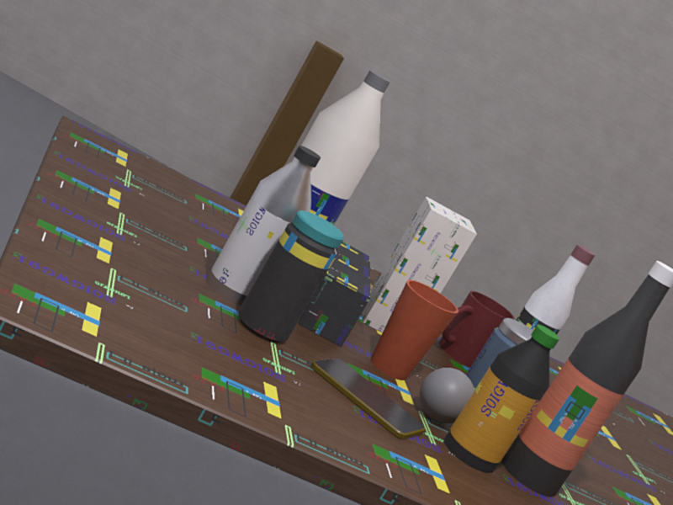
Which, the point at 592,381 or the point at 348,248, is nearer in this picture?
the point at 592,381

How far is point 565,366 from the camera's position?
4.483ft

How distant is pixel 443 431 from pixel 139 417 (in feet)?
4.870

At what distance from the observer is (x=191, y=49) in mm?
4767

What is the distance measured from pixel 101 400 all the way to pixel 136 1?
96.36 inches

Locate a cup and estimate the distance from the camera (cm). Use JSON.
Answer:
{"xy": [412, 329], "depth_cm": 144.6}

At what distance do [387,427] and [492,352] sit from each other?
0.323 metres

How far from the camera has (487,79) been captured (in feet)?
15.431

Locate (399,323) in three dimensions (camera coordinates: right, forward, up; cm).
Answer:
(7.8, 145.4, -8.9)

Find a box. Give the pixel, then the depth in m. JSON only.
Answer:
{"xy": [420, 258], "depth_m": 1.588}

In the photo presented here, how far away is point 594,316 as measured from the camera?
4896 millimetres

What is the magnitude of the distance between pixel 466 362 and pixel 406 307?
27.5cm

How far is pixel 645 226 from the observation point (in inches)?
188.67

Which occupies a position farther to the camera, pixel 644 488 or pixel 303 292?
pixel 644 488

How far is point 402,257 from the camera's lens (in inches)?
62.49

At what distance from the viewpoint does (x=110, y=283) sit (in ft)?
4.144

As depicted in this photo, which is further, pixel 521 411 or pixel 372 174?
pixel 372 174

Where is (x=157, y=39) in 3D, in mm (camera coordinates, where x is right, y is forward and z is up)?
(-730, 4768, 868)

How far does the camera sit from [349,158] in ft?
4.792
